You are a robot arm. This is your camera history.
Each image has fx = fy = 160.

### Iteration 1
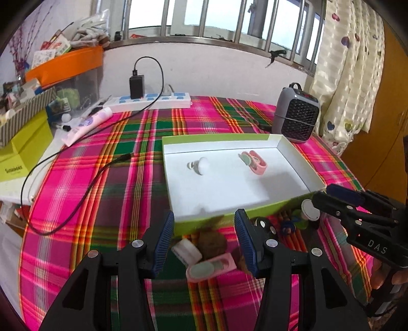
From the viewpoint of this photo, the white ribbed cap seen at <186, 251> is 0.129 metres away.
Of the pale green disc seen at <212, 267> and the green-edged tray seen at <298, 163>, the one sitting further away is the green-edged tray.
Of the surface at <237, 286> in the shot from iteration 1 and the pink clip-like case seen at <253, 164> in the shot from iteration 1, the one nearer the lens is the surface at <237, 286> in the shot from iteration 1.

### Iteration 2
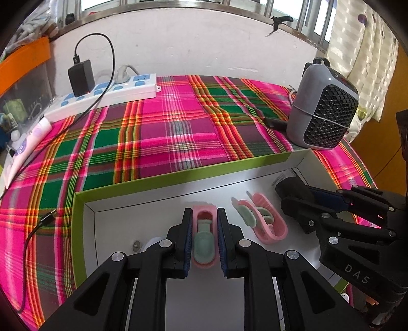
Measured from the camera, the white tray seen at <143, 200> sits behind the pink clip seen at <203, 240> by 0.028 metres.
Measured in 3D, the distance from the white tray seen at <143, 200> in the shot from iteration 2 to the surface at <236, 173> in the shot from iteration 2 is 0.085 metres.
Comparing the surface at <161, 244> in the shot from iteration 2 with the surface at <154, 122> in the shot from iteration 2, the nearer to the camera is the surface at <161, 244> in the shot from iteration 2.
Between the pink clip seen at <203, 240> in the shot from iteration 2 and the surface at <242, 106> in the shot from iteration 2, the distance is 0.239 metres.
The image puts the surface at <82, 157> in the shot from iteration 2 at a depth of 0.152 metres.
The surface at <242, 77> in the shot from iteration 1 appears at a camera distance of 0.533 metres.
